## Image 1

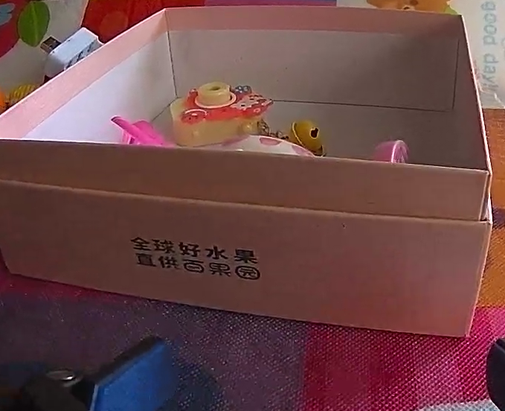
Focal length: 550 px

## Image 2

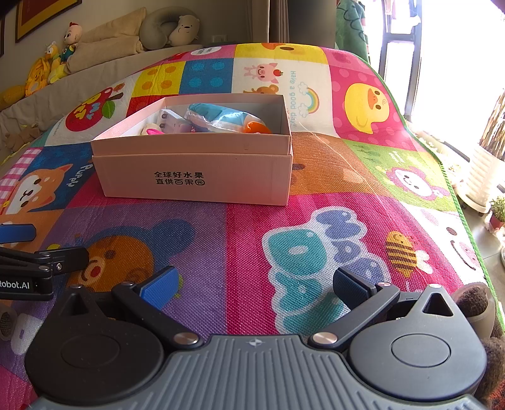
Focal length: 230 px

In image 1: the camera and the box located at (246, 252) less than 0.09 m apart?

no

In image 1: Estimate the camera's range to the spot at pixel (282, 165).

It's about 0.174 m away.

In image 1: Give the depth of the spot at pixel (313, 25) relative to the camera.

The spot at pixel (313, 25) sits about 0.345 m away.

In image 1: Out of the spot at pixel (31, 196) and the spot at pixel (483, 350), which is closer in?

I'd say the spot at pixel (483, 350).

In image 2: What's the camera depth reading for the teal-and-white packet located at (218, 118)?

Its depth is about 0.244 m.

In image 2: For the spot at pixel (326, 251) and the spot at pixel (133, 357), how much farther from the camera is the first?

0.134 m more distance.

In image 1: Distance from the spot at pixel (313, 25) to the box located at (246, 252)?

I get 0.204 m.

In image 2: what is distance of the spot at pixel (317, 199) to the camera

0.233 m, roughly.

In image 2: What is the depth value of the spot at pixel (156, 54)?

Estimated at 0.880 m.

